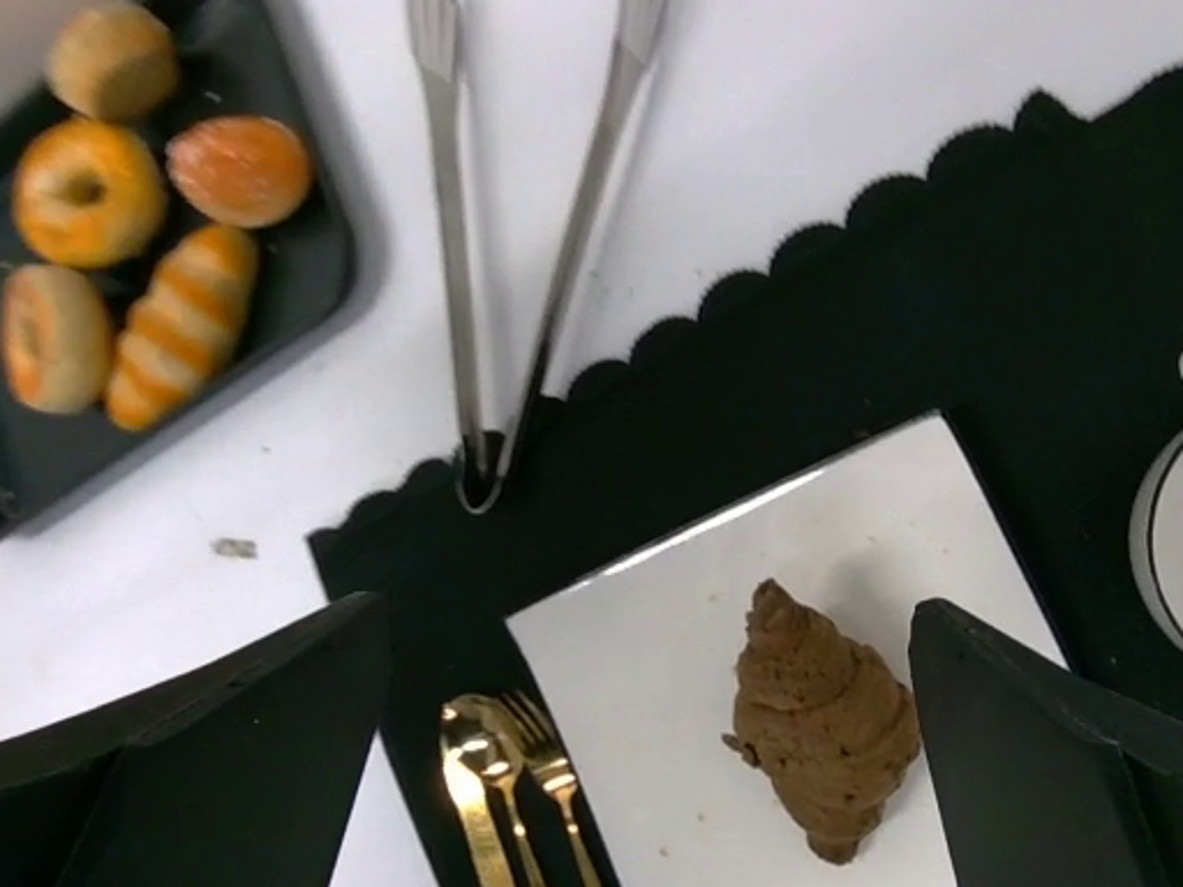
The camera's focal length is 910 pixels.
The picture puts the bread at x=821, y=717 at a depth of 31.6 centimeters.
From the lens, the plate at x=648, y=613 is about 39.7 centimeters away.
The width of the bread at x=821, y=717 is 6.7 centimeters.
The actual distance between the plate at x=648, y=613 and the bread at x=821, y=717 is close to 10.7 centimeters.
